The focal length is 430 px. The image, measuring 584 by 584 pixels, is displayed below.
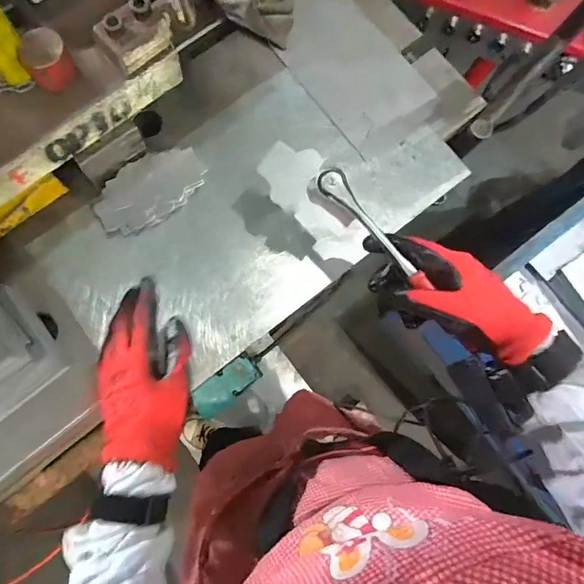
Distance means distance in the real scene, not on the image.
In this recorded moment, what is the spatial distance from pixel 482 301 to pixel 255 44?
0.424 metres

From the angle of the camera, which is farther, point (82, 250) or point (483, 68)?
point (483, 68)

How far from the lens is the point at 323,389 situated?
136.7 cm

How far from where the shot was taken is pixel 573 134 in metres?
1.367

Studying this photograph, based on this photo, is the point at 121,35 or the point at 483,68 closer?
the point at 121,35

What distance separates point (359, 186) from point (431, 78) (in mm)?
187

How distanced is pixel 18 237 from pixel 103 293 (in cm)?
12.6

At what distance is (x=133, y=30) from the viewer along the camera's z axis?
0.374 meters

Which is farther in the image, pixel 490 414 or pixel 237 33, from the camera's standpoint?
pixel 237 33

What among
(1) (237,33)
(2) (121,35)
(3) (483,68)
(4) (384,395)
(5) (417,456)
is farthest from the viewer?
(4) (384,395)

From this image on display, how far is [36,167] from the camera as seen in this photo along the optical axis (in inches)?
15.92

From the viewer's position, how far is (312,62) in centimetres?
56.5

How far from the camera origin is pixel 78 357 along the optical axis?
472 millimetres

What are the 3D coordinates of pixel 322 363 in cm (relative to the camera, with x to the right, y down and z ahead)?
(8.4, 22.0, 137.4)

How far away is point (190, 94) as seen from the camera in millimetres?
553

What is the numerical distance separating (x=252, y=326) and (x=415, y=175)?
0.283m

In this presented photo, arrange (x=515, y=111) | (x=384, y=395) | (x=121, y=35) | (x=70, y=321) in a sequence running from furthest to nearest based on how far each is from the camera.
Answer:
(x=384, y=395) > (x=515, y=111) > (x=70, y=321) > (x=121, y=35)

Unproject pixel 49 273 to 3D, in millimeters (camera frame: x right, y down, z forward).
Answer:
(-294, -22, 493)

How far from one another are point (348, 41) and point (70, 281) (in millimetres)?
469

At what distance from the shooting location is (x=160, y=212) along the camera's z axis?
489mm

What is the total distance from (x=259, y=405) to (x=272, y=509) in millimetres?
862

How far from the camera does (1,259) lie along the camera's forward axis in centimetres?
47.8

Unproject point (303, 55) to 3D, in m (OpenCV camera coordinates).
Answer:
(0.011, -0.310, 0.564)
